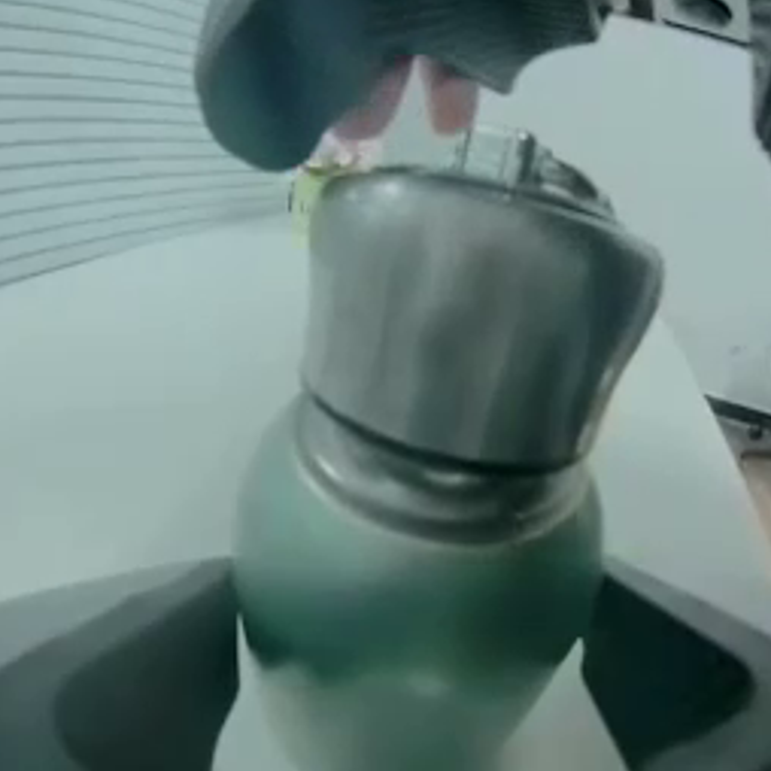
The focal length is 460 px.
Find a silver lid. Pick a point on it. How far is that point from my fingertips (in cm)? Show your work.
Where the fingertips would meet: pixel (438, 552), depth: about 11.0 cm
Silver lid: pixel (478, 317), depth: about 4.5 cm
Forward = object depth - fingertip depth = 4.5 - 11.0 = -6.5 cm
Right of the fingertips: about -0.1 cm
Down from the fingertips: about -5.6 cm
Straight-line distance = sqrt(forward^2 + right^2 + down^2) = sqrt((-6.5)^2 + (-0.1)^2 + (-5.6)^2) = 8.6 cm
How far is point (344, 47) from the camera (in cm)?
7.3
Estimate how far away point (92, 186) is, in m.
0.43
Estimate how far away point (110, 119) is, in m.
0.42
